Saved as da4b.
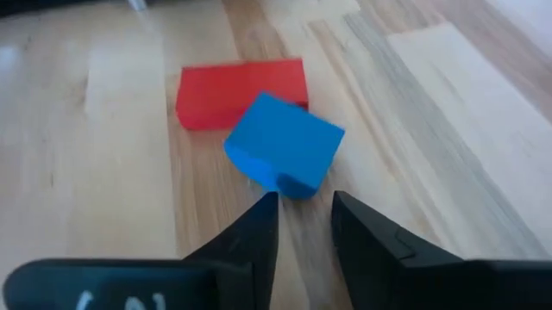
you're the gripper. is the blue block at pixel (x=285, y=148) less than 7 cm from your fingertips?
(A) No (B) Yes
(B)
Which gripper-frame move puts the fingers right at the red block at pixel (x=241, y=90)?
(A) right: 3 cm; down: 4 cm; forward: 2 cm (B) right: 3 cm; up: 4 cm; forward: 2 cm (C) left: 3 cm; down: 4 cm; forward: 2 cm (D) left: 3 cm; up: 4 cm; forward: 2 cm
(D)
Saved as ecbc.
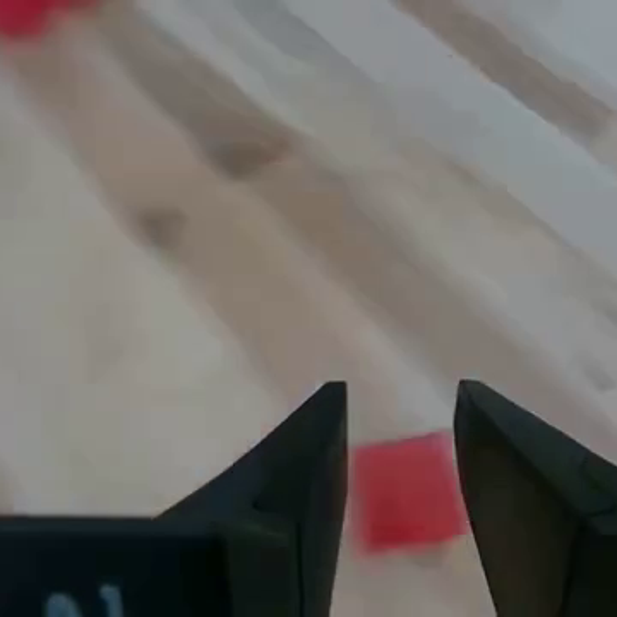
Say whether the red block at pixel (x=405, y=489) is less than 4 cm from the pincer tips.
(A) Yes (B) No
(B)
